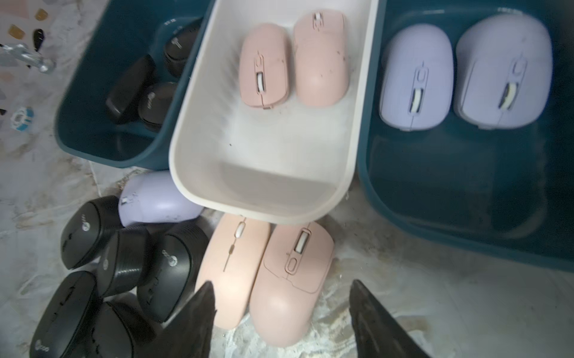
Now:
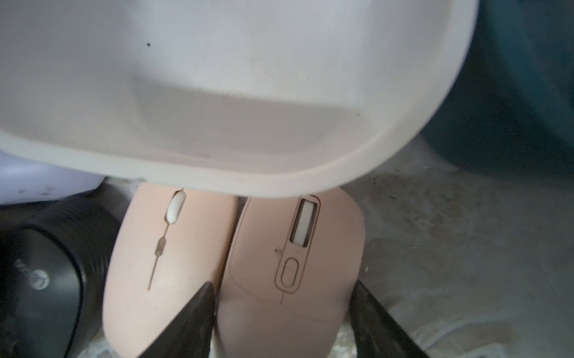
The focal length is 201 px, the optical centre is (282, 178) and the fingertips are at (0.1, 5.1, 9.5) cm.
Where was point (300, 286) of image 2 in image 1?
[296, 271]
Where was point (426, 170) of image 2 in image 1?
[374, 220]
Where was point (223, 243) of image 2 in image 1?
[261, 250]
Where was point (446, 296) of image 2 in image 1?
[387, 297]
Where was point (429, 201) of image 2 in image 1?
[376, 238]
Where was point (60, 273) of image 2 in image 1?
[182, 258]
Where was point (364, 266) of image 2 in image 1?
[339, 273]
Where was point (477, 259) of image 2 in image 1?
[405, 275]
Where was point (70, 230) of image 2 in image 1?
[187, 237]
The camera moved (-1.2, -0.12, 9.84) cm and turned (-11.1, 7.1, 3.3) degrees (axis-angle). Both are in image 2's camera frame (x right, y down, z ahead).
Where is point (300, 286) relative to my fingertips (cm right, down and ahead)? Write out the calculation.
Match in image 1: (296, 271)
Lens distortion: small
Without the rotation = (296, 271) rotated by (11.1, -7.1, -3.3) degrees = (275, 227)
Parallax in y = 227 − 286 = -59 px
Pixels from centre = 227 − 178 = 49 px
Depth = (focal length × move down − pixels from centre × move ahead) ÷ parallax = (201 × (-0.12) − 49 × 9.84) ÷ (-59) = (-24.12 − 482.16) ÷ (-59) = -506.28 ÷ (-59) = 8.6 cm
Right of the camera ≈ 0.8 cm
Down from the camera ≈ 4.3 cm
From the fingertips = (right, down, depth) − fingertips = (0.8, 4.3, 8.6) − (0.1, 5.1, 9.5) = (0.7, -0.8, -0.9) cm
Between the fingers? maybe
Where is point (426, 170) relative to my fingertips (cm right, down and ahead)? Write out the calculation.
Match in image 1: (374, 220)
Lens distortion: small
Without the rotation = (374, 220) rotated by (11.1, -7.1, -3.3) degrees = (345, 175)
Parallax in x = 345 − 426 = -81 px
Pixels from centre = 345 − 282 = 63 px
Depth = (focal length × move right − pixels from centre × move ahead) ÷ parallax = (201 × (-1.2) − 63 × 9.84) ÷ (-81) = (-241.2 − 619.92) ÷ (-81) = -861.12 ÷ (-81) = 10.6 cm
Right of the camera = (x − centre x) × depth ÷ focal length = (426 − 282) × 10.6 ÷ 201 = 7.6 cm
Down from the camera = (y − centre y) × depth ÷ focal length = (170 − 178) × 10.6 ÷ 201 = -0.4 cm
From the fingertips = (right, down, depth) − fingertips = (7.6, -0.4, 10.6) − (0.1, 5.1, 9.5) = (7.5, -5.5, 1.1) cm
Between the fingers? no
